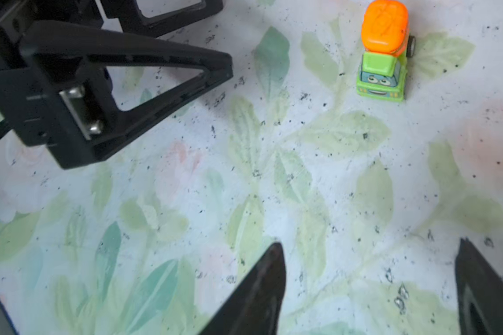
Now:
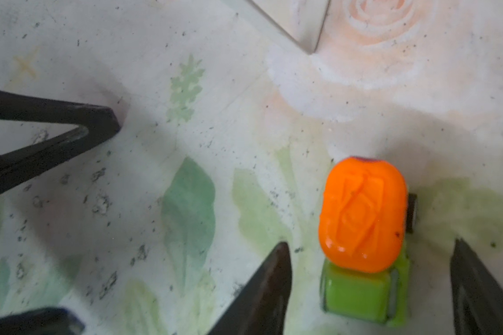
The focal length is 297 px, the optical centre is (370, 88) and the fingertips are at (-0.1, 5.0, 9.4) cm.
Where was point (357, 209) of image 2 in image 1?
[382, 19]
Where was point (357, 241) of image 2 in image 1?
[381, 32]
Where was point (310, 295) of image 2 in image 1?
[347, 96]
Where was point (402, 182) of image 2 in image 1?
[406, 10]
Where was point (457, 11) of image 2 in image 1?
out of view
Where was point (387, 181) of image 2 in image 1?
[399, 6]
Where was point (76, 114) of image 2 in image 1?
out of view
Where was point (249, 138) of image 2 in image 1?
[312, 14]
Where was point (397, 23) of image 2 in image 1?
out of view
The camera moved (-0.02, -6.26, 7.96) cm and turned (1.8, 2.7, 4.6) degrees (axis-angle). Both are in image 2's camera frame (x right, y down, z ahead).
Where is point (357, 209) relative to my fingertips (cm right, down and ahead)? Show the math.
In image 1: (382, 19)
Lens distortion: small, but non-square pixels can throw off triangulation
Depth ≈ 8.4 cm
Right of the camera ≈ -0.4 cm
Down from the camera ≈ 3.2 cm
From the fingertips = (right, down, depth) - fingertips = (-0.4, 3.2, 8.4) - (-0.1, 5.0, 9.4) = (-0.3, -1.8, -1.0) cm
Is that point where the fingertips would close? no
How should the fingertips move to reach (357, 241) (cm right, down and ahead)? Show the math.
In image 1: (381, 32)
Lens distortion: small, but non-square pixels can throw off triangulation
Depth ≈ 8.1 cm
Right of the camera ≈ -0.3 cm
Down from the camera ≈ 3.9 cm
From the fingertips = (right, down, depth) - fingertips = (-0.3, 3.9, 8.1) - (-0.1, 5.0, 9.4) = (-0.2, -1.1, -1.3) cm
Is that point where the fingertips would close? maybe
